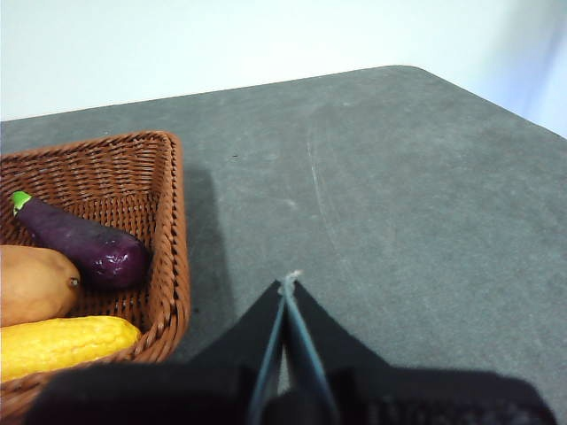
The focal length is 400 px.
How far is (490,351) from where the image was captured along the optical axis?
244 mm

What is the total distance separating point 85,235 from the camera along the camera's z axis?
28.1 cm

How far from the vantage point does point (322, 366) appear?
0.079 meters

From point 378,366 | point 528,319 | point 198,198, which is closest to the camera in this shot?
point 378,366

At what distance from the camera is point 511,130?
1.633 feet

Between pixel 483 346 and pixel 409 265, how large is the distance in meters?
0.080

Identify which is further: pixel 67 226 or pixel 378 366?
pixel 67 226

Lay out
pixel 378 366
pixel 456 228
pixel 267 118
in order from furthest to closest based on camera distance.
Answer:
pixel 267 118 > pixel 456 228 > pixel 378 366

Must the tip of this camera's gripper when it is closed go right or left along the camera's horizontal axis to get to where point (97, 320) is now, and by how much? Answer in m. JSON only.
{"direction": "left", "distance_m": 0.108}

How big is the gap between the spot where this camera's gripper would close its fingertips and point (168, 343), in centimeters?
8.5

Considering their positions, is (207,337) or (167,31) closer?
(207,337)

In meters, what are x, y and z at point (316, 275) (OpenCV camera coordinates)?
(0.020, 0.050, 0.309)

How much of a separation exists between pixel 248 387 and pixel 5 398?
0.156 m

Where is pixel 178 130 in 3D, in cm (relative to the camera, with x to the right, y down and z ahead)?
(-16.0, -11.6, 57.3)

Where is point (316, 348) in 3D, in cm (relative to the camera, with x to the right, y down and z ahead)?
(0.6, 2.9, 8.5)

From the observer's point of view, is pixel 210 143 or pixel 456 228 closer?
pixel 456 228

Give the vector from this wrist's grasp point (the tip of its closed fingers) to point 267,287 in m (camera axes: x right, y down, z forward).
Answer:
(-0.018, 0.032, 0.168)

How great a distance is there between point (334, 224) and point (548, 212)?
189 mm

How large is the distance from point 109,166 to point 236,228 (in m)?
0.146

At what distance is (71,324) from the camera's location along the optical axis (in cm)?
22.1

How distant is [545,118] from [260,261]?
874mm

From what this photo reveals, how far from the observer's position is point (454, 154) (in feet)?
1.498

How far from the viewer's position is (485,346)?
0.248 m

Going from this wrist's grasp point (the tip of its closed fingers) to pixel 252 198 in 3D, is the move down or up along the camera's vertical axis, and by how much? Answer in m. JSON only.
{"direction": "up", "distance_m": 0.039}

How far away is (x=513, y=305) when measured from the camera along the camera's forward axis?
27.3 cm

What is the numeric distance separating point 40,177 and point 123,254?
177 millimetres

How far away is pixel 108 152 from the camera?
390 mm
